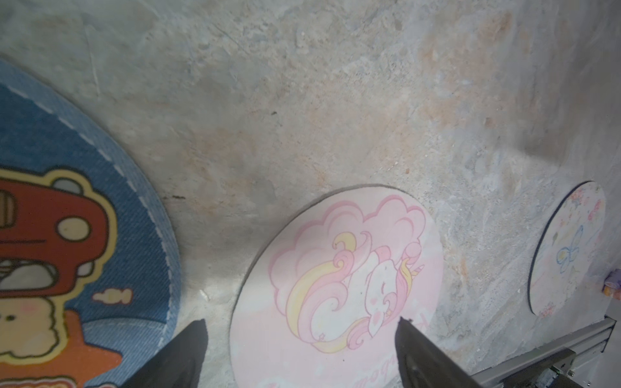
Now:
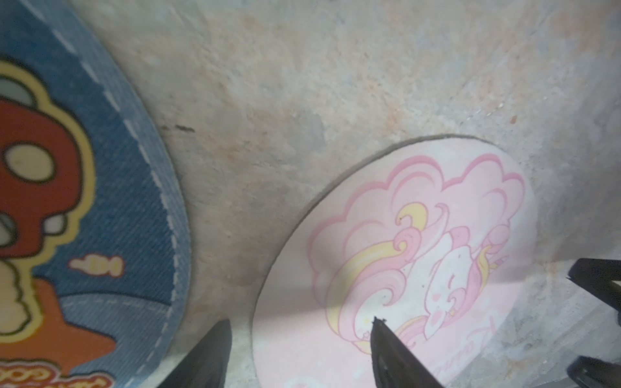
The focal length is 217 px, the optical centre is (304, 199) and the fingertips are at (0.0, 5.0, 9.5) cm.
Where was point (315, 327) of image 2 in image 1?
[279, 333]
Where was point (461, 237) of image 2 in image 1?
[384, 254]
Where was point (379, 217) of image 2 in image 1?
[320, 244]
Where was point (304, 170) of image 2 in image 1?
[262, 216]
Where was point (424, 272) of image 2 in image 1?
[360, 282]
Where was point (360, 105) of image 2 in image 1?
[298, 172]
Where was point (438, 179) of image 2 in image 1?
[359, 215]
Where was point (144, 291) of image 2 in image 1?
[146, 313]
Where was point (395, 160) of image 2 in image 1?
[326, 205]
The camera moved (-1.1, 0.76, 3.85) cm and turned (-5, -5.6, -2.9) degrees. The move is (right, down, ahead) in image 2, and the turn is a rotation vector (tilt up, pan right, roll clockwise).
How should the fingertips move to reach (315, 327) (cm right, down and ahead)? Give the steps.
Match in image 1: (279, 333)
Lens distortion: small, but non-square pixels can throw off triangulation
Estimated depth ≈ 10.7 cm
Right of the camera ≈ 0.6 cm
Down from the camera ≈ 5.9 cm
Offset = (right, down, depth) - fingertips = (0.6, 5.9, 10.7) - (0.0, 5.0, 9.5) = (0.6, 0.9, 1.2) cm
If I closed now, would that point be between the fingertips? maybe
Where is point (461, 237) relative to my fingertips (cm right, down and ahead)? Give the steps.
Match in image 1: (384, 254)
Lens distortion: small
Corrected for the turn = (384, 254) rotated by (5, 5.6, 2.9) degrees = (405, 241)
Disparity in x = 405 - 461 = -56 px
Pixels from centre = 405 - 304 = 101 px
Depth = (focal length × move right - pixels from centre × move ahead) / disparity = (217 × (-1.1) - 101 × 3.85) / (-56) = (-238.7 - 388.85) / (-56) = -627.55 / (-56) = 11.2 cm
Right of the camera ≈ 8.1 cm
Down from the camera ≈ 1.8 cm
Offset = (right, down, depth) - fingertips = (8.1, 1.8, 11.2) - (0.0, 5.0, 9.5) = (8.1, -3.2, 1.7) cm
If I closed now, would that point be between the fingertips? no
